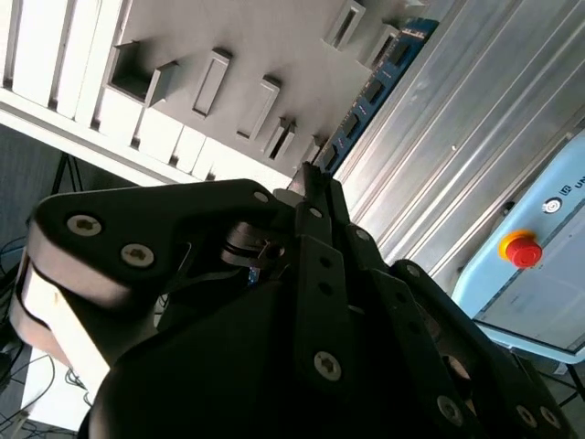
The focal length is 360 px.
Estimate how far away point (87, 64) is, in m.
0.317
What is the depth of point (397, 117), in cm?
33.6
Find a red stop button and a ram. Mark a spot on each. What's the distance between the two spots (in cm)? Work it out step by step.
Red stop button: at (521, 249), depth: about 34.0 cm
Ram: at (379, 86), depth: about 16.1 cm
Offset in the image plane: about 19.9 cm
Depth offset = 34.0 - 16.1 = 17.9 cm
Straight-line distance = sqrt(offset in the image plane^2 + depth offset^2) = sqrt(19.9^2 + 17.9^2) = 26.8 cm
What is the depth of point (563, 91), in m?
0.323
